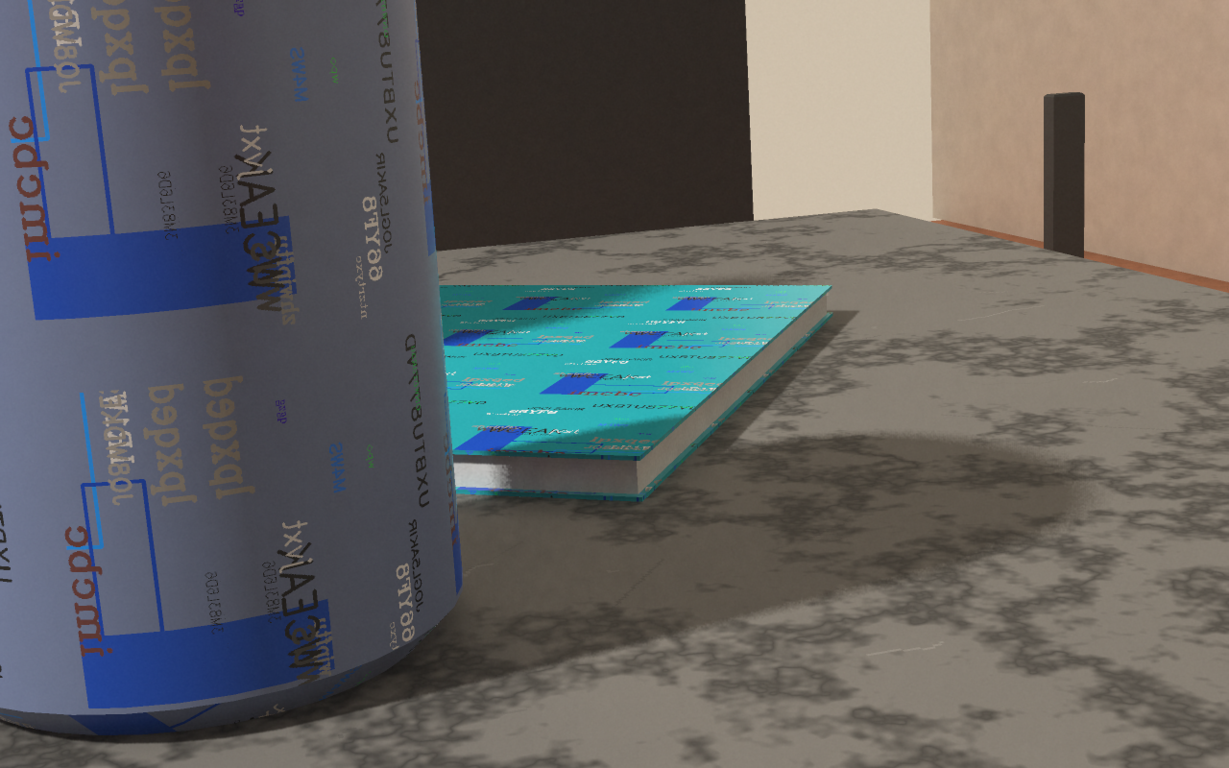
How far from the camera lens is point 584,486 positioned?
355 mm

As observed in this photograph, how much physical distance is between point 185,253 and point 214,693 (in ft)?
0.21

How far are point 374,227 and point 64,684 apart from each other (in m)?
0.08

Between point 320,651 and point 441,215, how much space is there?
2.250 feet

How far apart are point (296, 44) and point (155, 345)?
46mm

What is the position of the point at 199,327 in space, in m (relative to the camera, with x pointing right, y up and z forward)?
(-0.058, 0.008, 0.232)

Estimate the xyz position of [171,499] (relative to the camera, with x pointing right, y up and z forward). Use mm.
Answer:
(-62, -16, 236)

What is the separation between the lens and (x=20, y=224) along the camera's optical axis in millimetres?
226

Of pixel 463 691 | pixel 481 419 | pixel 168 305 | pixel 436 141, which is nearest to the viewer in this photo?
pixel 168 305

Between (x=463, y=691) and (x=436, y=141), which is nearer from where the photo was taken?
(x=463, y=691)

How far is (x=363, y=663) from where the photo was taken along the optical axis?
0.837 feet

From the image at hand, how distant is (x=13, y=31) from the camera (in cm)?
22.0

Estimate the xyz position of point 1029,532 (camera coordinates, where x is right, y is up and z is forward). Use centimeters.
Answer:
(7.8, -2.8, 31.6)

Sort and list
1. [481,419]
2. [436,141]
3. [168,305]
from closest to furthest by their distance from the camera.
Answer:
[168,305] → [481,419] → [436,141]

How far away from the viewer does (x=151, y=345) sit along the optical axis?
0.758ft

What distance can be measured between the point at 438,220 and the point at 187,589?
27.28 inches

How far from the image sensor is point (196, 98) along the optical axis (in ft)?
0.74

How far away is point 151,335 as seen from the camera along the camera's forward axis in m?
0.23

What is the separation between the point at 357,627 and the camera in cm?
25.4

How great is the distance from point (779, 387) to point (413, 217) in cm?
20.0

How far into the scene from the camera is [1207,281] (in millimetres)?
4104

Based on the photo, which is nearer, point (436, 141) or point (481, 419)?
point (481, 419)
